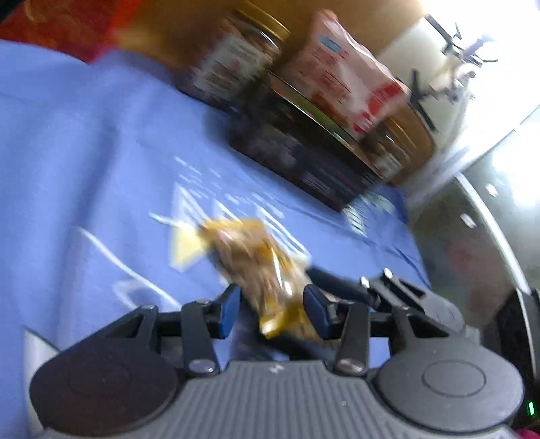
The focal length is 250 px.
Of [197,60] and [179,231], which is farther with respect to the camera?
[197,60]

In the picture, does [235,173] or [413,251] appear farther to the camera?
[413,251]

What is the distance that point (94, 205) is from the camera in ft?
0.386

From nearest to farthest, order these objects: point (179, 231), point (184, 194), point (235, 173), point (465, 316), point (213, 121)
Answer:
point (179, 231), point (184, 194), point (235, 173), point (213, 121), point (465, 316)

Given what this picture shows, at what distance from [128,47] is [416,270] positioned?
68.0 cm

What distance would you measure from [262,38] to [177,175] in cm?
22.9

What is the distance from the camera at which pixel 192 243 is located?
15.8 centimetres

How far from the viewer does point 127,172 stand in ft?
0.482

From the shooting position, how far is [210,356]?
62 mm

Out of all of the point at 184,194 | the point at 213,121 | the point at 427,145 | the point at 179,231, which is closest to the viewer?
the point at 179,231

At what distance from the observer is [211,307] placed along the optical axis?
9.9 cm

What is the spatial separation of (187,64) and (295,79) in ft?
0.547

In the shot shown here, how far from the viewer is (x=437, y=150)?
0.603m

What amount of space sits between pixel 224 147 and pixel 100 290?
202 mm

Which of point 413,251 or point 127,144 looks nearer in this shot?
point 127,144

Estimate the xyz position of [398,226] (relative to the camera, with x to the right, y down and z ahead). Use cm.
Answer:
(28.1, -1.3, 53.3)

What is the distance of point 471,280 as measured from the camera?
501 millimetres

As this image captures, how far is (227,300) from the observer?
0.110 meters

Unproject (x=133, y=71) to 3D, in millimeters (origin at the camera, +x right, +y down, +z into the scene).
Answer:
(-174, -196, 223)

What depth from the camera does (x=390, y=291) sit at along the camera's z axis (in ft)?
0.567

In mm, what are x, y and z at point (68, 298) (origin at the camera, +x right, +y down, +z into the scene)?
(-98, 31, 85)

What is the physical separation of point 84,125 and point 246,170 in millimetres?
169

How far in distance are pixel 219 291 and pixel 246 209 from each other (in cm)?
8.6
